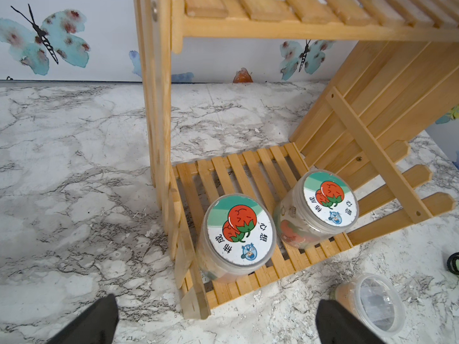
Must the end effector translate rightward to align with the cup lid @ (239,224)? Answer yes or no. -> yes
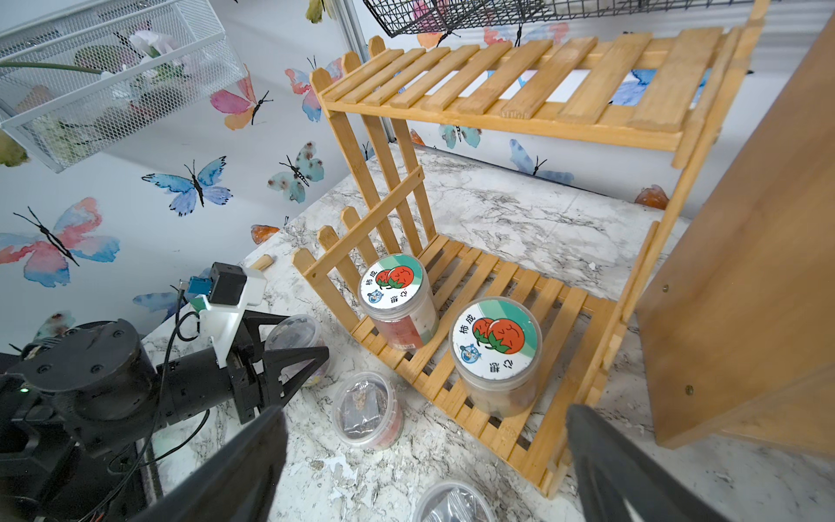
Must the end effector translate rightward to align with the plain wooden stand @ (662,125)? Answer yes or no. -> yes
